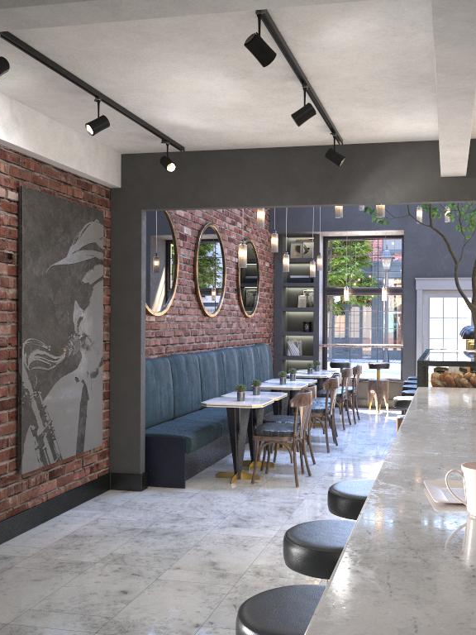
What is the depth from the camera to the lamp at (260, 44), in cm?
340.8
